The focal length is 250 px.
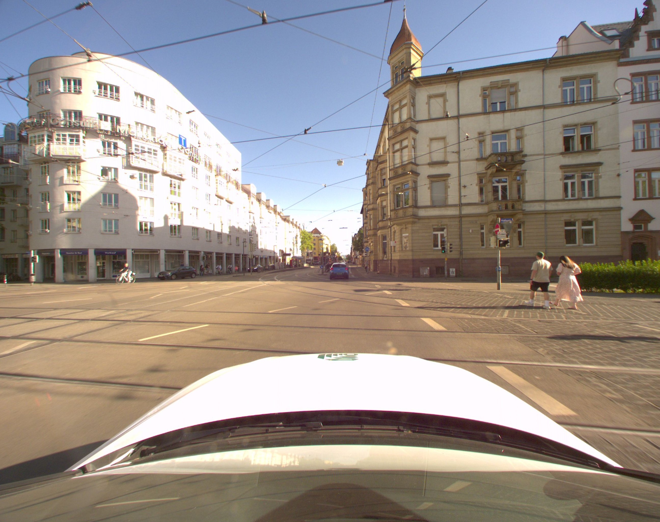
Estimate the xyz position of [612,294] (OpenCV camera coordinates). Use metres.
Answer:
(12.61, 1.57, 11.20)

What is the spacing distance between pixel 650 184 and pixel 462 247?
14.6 metres

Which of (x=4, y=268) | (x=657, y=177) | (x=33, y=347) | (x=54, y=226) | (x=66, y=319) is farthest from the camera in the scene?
(x=4, y=268)

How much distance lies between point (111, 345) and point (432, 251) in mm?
21400

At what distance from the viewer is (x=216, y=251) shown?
1639 inches

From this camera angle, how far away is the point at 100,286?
2068 cm

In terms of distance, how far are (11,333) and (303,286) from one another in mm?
11884

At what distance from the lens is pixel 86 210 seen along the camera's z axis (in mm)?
25550

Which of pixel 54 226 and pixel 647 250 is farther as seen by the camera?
pixel 54 226

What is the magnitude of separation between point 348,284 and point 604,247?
21232 mm

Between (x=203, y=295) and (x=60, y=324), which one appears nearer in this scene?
(x=60, y=324)

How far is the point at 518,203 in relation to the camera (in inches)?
793

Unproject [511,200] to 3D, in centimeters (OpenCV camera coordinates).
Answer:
(1440, -474, 2012)

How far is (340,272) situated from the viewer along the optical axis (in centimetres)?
2140

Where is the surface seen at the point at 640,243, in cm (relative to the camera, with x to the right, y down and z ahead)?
(2447, -127, 1979)

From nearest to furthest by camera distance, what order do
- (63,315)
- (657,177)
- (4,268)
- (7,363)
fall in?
(7,363) → (63,315) → (657,177) → (4,268)

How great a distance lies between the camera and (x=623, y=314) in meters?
7.14

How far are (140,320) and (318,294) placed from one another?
7.16m

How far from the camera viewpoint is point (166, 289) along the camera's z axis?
655 inches

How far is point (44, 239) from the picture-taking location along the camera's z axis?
83.4 ft

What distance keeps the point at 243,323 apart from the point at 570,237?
32.5 meters

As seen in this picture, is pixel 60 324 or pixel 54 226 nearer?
pixel 60 324

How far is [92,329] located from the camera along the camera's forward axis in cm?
691
